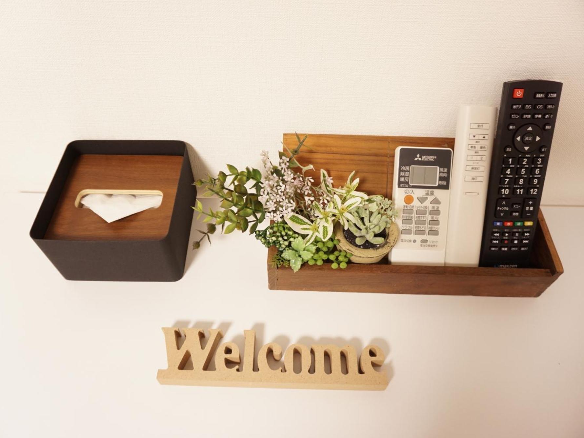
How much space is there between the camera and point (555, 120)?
61cm

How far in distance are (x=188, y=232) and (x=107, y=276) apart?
0.53ft

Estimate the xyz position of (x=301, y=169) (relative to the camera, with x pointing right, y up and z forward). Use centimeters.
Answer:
(2, 9, 70)

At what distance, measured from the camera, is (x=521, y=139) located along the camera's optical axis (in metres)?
0.61

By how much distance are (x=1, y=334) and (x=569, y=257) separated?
101cm

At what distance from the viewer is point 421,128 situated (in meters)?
0.69

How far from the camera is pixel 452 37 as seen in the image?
59 centimetres

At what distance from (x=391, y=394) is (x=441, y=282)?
19 cm

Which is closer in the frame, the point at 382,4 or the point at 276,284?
the point at 382,4

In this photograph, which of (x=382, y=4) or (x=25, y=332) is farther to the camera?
(x=25, y=332)

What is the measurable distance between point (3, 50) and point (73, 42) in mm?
121

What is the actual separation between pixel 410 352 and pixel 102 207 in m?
0.56

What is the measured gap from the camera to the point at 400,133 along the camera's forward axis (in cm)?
70

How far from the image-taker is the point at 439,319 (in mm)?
670

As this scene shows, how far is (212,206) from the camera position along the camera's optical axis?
82cm

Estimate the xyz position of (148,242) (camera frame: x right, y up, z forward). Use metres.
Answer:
(-0.22, -0.04, 0.60)

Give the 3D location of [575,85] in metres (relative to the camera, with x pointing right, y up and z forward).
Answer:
(0.45, 0.21, 0.64)

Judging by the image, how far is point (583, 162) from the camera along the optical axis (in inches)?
29.5

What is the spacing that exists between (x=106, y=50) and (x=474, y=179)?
608mm

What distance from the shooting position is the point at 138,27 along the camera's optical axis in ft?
1.91
